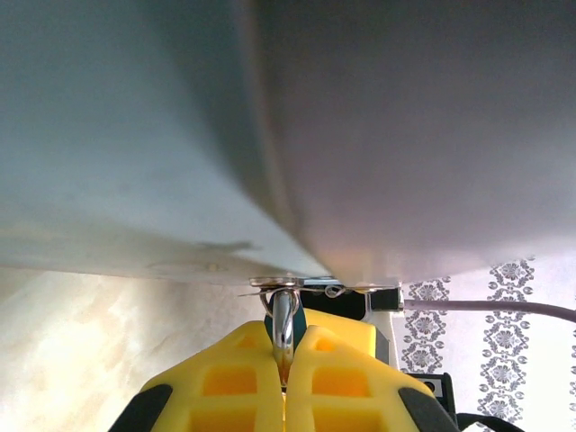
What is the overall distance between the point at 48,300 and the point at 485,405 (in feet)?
2.383

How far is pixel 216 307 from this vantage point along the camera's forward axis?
0.215 metres

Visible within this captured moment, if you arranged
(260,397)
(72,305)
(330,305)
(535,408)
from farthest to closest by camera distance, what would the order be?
(535,408) → (330,305) → (72,305) → (260,397)

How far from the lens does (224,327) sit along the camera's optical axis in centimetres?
23.1

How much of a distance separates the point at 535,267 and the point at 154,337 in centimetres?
68.3

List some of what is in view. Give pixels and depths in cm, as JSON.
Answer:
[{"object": "thin grey metal key", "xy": [283, 326], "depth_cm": 7.8}]

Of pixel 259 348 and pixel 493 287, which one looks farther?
pixel 493 287

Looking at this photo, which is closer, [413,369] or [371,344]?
[371,344]

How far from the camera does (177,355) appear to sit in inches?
6.87

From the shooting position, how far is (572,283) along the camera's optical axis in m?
0.599

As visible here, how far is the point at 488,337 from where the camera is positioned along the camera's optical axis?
620mm

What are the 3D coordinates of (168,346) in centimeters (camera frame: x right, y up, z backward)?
(-5.3, -6.0, -16.5)

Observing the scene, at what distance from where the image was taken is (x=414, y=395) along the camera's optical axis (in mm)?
61

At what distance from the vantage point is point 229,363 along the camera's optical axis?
2.86 inches

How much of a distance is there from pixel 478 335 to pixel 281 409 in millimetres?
687

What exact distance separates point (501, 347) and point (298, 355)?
27.04 inches

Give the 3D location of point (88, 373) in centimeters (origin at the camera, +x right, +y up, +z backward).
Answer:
(-6.4, -5.1, -11.6)

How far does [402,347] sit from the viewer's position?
649 mm
